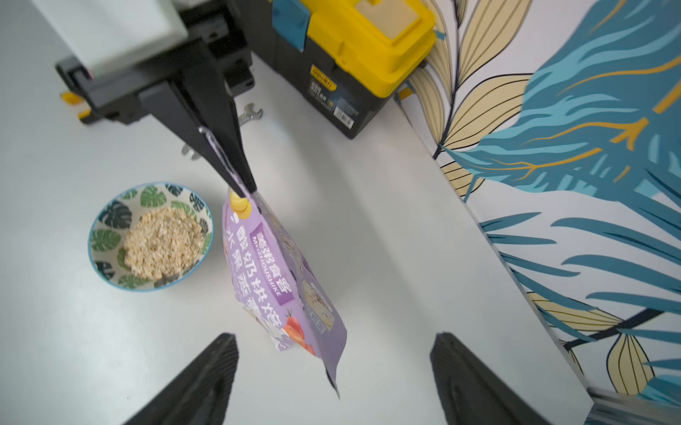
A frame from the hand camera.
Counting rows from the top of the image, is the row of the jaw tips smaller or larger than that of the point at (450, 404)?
smaller
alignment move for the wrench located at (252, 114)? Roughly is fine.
15 centimeters to the left, then 4 centimeters up
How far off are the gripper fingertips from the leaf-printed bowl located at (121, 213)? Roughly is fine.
~32 centimeters
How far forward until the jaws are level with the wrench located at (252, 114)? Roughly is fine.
~39 centimeters
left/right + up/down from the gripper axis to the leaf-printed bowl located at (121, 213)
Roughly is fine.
26 centimeters to the left, then 4 centimeters down
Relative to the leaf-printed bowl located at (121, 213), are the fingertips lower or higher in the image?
lower
